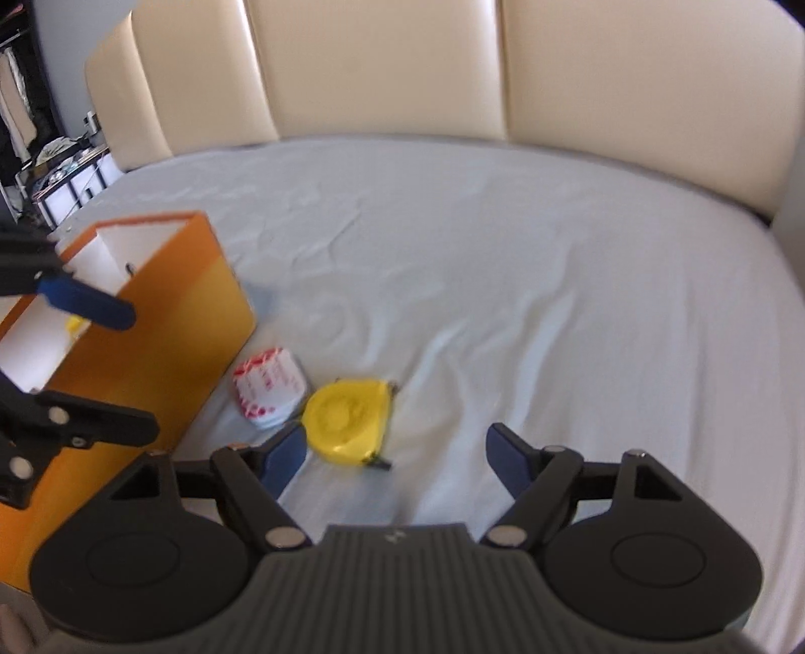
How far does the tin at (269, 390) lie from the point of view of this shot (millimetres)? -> 238 mm
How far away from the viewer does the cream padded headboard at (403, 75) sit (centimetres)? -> 47.7 cm
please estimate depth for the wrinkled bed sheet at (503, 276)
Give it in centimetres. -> 30.2 cm
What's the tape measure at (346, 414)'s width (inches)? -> 2.1 in
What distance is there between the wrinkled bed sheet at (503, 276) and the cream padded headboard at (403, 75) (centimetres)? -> 40.4 cm
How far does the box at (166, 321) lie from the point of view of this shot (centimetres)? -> 21.1 cm
